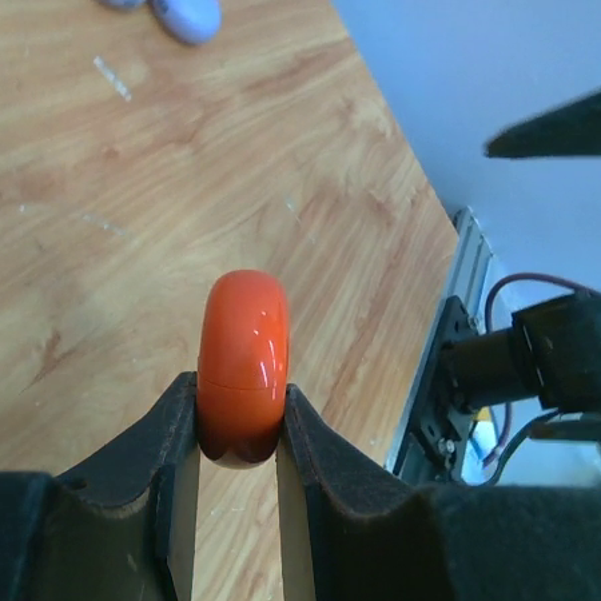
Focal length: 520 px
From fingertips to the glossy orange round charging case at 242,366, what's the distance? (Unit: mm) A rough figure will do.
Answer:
I'd put it at 41 mm.
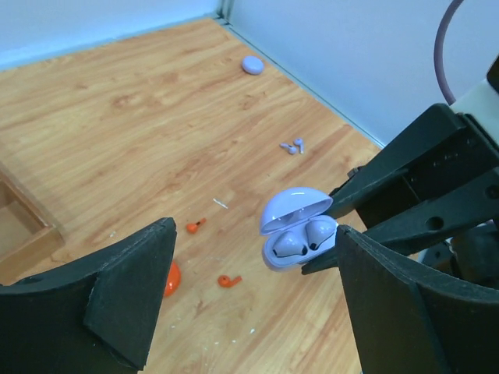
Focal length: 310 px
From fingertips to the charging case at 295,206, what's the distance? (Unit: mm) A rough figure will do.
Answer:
I'd put it at 30 mm.
